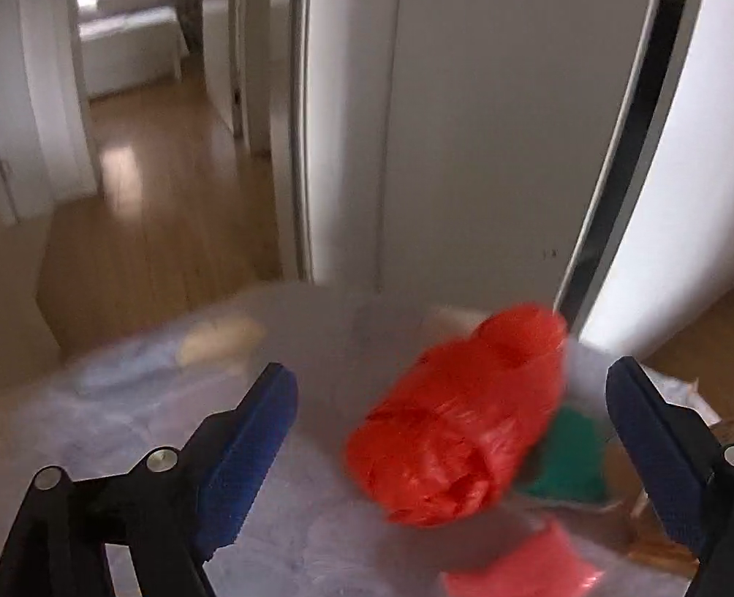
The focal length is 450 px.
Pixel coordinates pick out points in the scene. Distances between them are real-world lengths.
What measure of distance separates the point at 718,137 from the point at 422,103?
0.519 m

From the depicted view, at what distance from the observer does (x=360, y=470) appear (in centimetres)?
17.6

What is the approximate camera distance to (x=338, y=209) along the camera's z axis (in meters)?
1.018

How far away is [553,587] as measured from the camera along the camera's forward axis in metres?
0.149

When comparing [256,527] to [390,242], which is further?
[390,242]

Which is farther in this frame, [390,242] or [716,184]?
[390,242]

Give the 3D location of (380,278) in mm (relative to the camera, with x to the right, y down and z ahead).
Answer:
(36, -53, 1204)

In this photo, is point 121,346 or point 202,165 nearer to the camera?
point 121,346

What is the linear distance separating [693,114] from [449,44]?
1.331 feet

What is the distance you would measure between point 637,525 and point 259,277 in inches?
54.75

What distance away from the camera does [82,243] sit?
1.563m

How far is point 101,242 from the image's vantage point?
5.138ft

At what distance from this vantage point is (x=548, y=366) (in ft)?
0.617

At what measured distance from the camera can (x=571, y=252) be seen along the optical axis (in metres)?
0.542

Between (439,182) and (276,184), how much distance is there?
1.662 ft

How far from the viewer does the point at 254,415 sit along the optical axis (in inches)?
3.78

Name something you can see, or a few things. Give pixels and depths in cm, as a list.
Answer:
- cloth-covered counter [110, 423]: 20.8 cm
- pink packet [520, 584]: 15.3 cm
- crumpled red plastic bag [461, 415]: 16.8 cm

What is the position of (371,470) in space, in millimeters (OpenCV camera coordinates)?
(-1, 69, 173)
